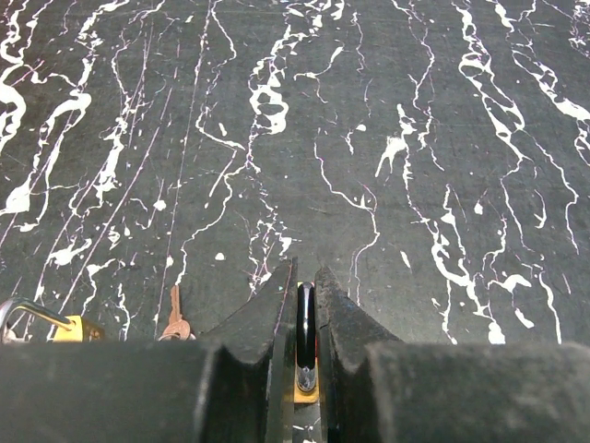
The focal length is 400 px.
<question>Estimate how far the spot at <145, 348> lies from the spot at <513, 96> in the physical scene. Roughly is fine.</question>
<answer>32 centimeters.</answer>
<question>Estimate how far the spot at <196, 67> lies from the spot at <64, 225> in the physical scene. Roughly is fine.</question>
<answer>14 centimeters.</answer>
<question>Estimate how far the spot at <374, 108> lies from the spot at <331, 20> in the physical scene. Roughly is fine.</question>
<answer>9 centimeters.</answer>
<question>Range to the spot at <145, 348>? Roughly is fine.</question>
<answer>3 centimeters.</answer>
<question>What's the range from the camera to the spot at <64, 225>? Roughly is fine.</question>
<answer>23 centimeters.</answer>
